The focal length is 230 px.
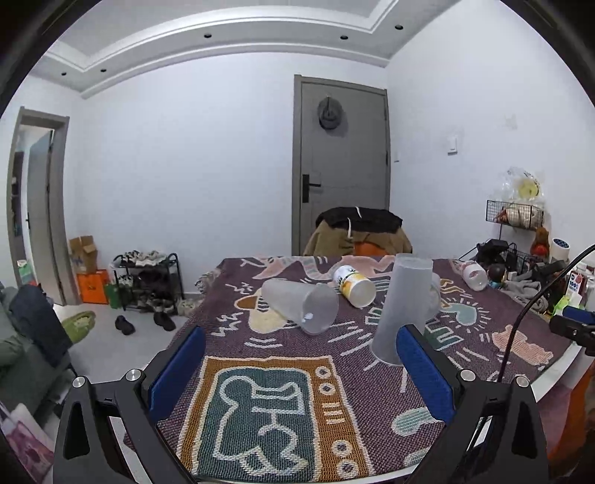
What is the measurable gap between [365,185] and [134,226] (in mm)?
2145

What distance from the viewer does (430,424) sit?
17.5 centimetres

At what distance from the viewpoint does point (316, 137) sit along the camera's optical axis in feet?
5.667

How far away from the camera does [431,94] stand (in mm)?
1089

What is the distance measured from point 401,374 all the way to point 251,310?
304 millimetres

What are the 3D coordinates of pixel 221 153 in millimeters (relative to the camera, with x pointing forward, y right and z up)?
(1670, -647, 863)

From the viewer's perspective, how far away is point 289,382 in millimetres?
263

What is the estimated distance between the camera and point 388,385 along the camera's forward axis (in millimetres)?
249

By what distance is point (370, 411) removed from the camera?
0.211 meters

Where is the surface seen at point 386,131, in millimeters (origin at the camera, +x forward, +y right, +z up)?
(1774, 803, 1173)

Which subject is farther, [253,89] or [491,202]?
[253,89]

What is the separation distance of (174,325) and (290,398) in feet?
5.532

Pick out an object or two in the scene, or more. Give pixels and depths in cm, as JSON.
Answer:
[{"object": "frosted plastic cup", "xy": [404, 305], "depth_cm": 27.3}]

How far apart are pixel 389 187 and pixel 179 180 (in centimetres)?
185.7

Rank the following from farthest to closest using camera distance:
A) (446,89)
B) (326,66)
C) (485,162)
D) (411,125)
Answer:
(326,66) → (411,125) → (446,89) → (485,162)

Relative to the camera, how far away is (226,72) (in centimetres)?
144.7

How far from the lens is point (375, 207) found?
77.39 inches

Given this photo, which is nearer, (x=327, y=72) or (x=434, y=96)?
(x=434, y=96)
